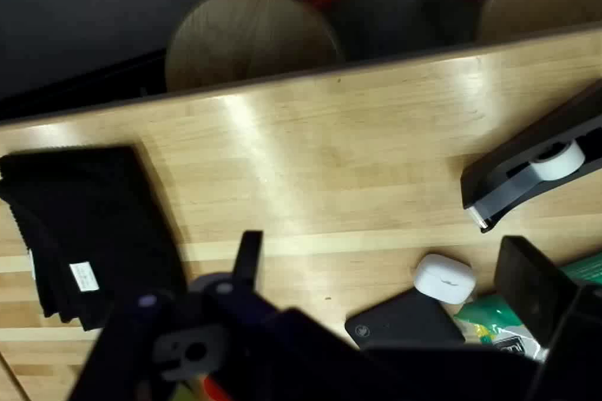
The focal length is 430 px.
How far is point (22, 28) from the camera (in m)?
1.428
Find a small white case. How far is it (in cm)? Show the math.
Pixel: (444, 278)
Opposite edges: (417, 266), (473, 292)
Apparent size = sqrt((473 - 417)^2 + (292 - 266)^2) = 62 px
True size ≈ 6.6 cm
Depth = focal length * true size / apparent size = 430 * 6.6 / 62 = 45.8 cm
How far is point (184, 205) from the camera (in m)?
0.524
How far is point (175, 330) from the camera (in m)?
0.108
